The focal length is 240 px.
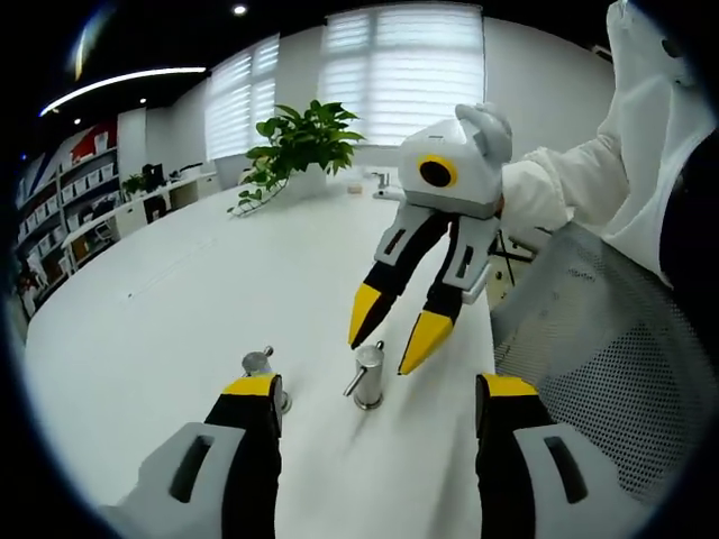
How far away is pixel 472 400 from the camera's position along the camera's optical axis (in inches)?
7.34

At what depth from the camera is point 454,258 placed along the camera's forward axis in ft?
0.542

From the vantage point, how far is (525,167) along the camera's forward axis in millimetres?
184

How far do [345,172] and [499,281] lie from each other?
1.460 metres

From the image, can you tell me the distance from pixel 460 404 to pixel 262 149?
0.840 meters

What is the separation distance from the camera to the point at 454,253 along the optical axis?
0.170 meters

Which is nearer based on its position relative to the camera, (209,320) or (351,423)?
(351,423)

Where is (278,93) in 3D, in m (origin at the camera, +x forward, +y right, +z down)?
(2.139, -1.197, -2.240)

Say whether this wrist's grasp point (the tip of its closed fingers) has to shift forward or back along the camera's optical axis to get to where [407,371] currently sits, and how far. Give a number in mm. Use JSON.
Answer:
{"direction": "forward", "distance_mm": 33}

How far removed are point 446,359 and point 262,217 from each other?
1.990ft

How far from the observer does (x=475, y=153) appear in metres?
0.126

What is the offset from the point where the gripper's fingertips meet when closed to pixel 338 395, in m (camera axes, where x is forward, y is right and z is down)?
(0.075, -0.035, 0.051)

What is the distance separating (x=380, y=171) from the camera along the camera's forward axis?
1.545 meters

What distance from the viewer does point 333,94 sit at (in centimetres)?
200.8

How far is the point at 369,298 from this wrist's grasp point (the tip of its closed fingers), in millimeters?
75

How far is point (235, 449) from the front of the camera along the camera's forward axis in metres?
0.047

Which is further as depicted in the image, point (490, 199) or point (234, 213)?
point (234, 213)

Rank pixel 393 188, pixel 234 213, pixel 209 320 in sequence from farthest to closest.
pixel 393 188 > pixel 234 213 > pixel 209 320

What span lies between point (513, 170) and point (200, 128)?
4770 mm

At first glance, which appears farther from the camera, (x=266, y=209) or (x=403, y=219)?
(x=266, y=209)

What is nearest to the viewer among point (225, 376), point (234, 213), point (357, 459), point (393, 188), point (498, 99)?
point (357, 459)

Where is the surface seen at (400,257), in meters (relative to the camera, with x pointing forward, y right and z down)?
(0.185, 0.021, -0.013)

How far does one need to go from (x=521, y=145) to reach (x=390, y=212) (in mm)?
1979

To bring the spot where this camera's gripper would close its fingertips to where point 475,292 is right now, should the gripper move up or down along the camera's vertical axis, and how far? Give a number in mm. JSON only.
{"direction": "up", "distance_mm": 45}

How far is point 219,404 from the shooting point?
0.068m

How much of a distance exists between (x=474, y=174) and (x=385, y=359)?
0.613 feet

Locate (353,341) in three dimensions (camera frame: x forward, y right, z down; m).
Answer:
(0.173, -0.016, 0.051)
